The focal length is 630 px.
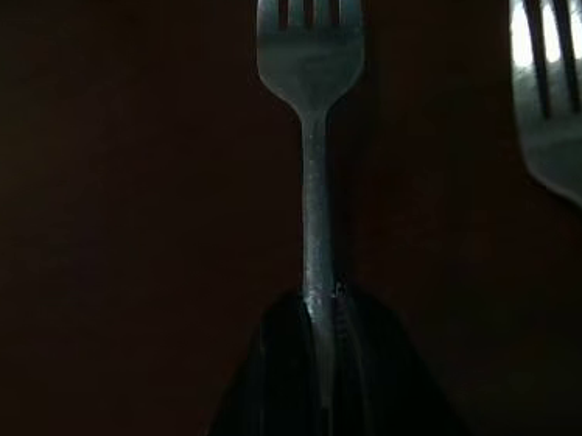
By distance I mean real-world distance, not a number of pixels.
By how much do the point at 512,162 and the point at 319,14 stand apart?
0.052 meters

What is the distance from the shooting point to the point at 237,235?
0.451 feet

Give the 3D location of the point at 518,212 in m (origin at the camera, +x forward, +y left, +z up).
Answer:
(0.119, -0.042, 0.001)

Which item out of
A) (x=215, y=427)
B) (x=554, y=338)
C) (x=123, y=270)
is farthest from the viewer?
(x=123, y=270)

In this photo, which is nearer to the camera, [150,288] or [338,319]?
[338,319]

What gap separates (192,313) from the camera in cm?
13.6

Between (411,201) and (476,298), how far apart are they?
23mm

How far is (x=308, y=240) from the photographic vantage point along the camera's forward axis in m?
0.121

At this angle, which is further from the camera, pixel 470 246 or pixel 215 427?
pixel 470 246

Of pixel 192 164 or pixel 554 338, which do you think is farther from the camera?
pixel 192 164

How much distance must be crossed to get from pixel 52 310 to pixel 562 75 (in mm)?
128

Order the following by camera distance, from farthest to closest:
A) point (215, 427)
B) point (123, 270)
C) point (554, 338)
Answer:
point (123, 270) → point (554, 338) → point (215, 427)

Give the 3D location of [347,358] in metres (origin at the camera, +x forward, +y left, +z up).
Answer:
(0.082, -0.007, -0.018)

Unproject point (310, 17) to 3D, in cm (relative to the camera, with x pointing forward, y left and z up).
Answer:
(14.2, -0.4, 4.5)

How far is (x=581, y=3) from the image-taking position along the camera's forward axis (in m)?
0.130

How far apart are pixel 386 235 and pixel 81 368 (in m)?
0.077

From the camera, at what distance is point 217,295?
0.134 m

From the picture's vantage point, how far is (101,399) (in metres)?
0.137

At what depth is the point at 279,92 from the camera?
137 millimetres

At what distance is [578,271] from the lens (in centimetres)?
11.1

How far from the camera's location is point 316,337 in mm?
101
